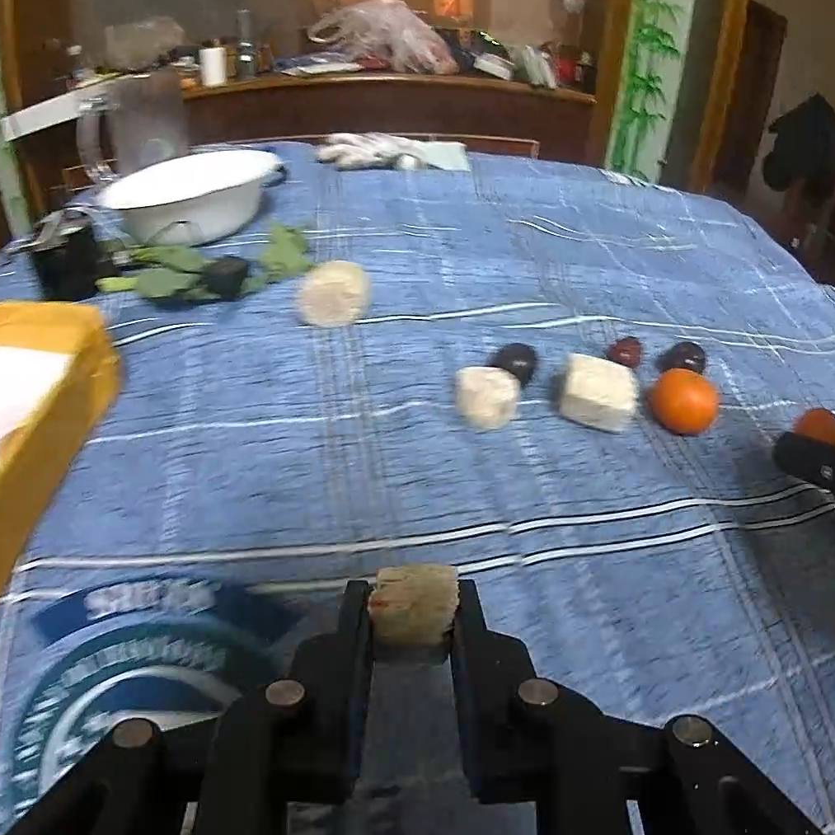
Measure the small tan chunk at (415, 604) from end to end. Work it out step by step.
True size ≈ 1.9 cm
Endpoints: (368, 604), (458, 604)
Apparent size = 458 - 368 = 90 px
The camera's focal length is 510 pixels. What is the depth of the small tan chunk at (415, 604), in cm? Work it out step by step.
Depth = focal length · true size / apparent size = 510 · 1.9 / 90 = 10.8 cm
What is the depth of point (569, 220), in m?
0.417
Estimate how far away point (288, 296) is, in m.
0.291
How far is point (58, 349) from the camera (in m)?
0.233
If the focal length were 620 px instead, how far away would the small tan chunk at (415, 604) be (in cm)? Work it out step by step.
Depth = focal length · true size / apparent size = 620 · 1.9 / 90 = 13.1 cm
